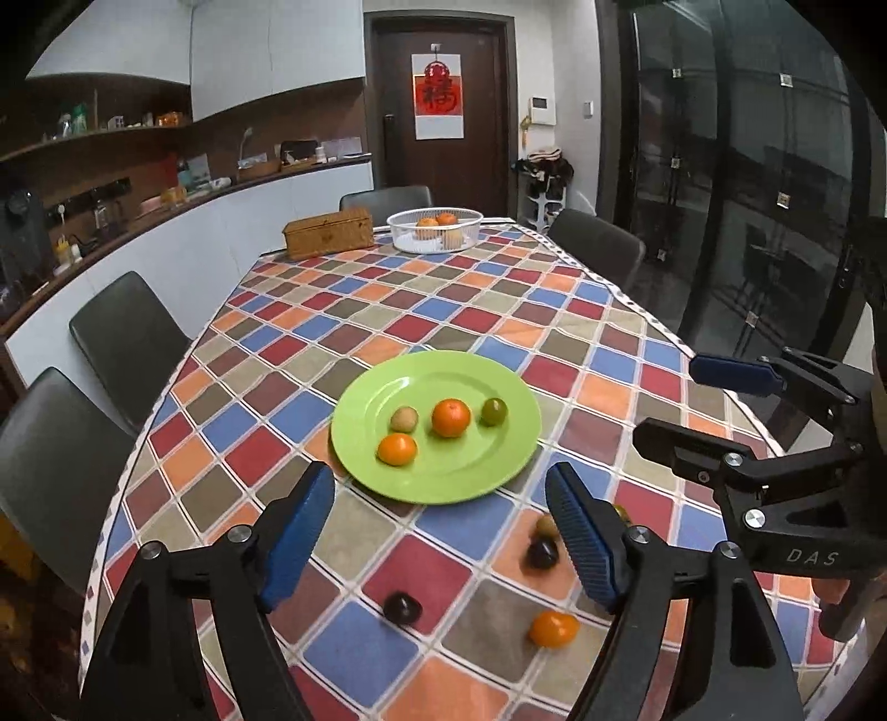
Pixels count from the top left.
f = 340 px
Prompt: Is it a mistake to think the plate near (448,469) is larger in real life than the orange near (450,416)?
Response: No.

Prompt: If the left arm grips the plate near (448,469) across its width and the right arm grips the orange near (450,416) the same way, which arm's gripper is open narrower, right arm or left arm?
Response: Right arm.

